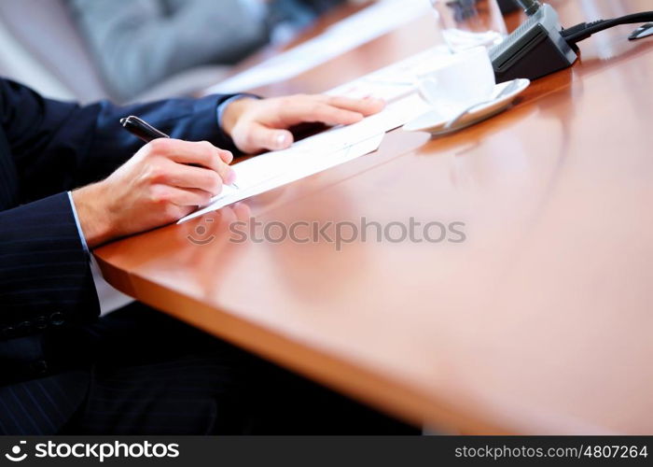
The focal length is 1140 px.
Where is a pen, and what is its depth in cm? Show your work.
Location: (145, 131)
Endpoints: (120, 119), (237, 185)
Size in the image = sqrt((237 - 120)**2 + (185 - 119)**2) = 134 px
Real size ~ 14.8 cm
Distance = focal length * real size / size in the image = 1140 * 14.8 / 134 = 125.9 cm
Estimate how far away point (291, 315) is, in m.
0.868
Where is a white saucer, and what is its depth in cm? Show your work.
Location: (472, 117)
Endpoints: (408, 131), (530, 83)
Size in the image = sqrt((530 - 408)**2 + (131 - 83)**2) = 131 px
Real size ~ 13.4 cm
Distance = focal length * real size / size in the image = 1140 * 13.4 / 131 = 116.6 cm
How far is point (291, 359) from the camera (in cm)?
84.1
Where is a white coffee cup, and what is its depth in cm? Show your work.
Location: (459, 81)
Endpoints: (423, 99), (491, 65)
Size in the image = sqrt((491 - 423)**2 + (99 - 65)**2) = 76 px
Real size ~ 7.8 cm
Distance = focal length * real size / size in the image = 1140 * 7.8 / 76 = 117.0 cm
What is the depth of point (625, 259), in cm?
80.1
